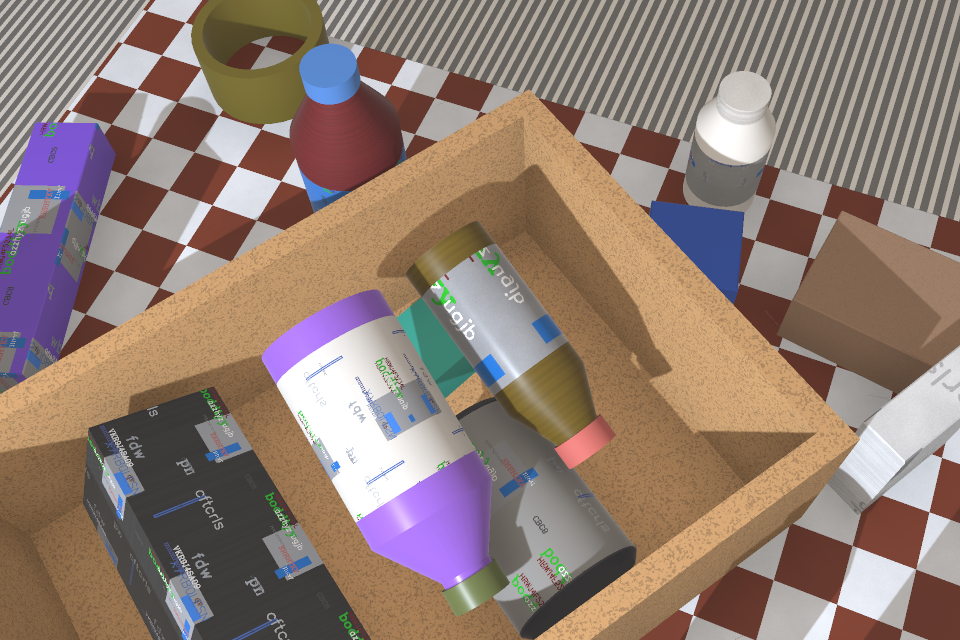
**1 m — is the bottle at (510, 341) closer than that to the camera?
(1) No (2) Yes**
2

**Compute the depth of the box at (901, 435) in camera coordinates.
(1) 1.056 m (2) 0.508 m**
2

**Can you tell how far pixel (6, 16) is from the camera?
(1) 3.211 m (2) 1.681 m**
2

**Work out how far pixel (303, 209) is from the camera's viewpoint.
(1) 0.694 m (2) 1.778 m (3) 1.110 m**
1

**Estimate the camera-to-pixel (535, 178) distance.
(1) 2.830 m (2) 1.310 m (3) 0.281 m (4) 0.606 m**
4

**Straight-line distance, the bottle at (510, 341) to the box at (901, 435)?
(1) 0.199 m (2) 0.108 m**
1

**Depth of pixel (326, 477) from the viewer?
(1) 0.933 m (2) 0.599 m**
2

